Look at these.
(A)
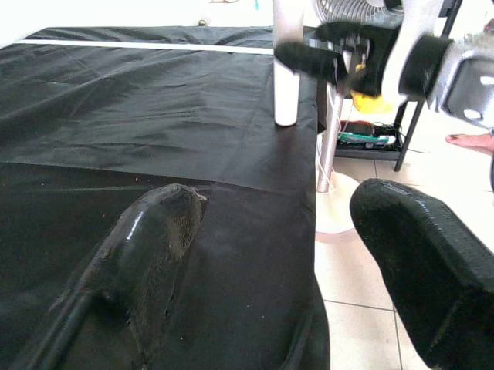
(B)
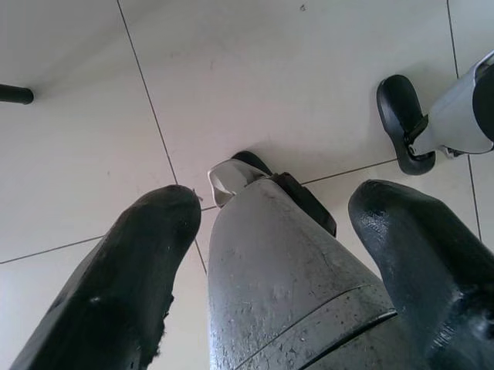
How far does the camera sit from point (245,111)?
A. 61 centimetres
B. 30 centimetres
A

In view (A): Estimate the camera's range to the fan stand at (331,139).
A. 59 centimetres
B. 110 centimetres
B

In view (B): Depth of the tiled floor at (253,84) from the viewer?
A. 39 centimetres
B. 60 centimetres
B

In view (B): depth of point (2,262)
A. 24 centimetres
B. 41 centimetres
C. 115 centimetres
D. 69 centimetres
D

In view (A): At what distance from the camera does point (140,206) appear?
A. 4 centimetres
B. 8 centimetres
B

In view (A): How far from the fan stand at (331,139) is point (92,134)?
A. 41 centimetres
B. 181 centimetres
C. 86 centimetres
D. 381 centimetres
C

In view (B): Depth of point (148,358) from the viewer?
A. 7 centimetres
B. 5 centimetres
A

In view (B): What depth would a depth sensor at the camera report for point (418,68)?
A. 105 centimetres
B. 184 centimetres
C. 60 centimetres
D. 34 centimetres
C

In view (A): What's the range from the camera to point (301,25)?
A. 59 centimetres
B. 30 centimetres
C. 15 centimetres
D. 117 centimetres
B

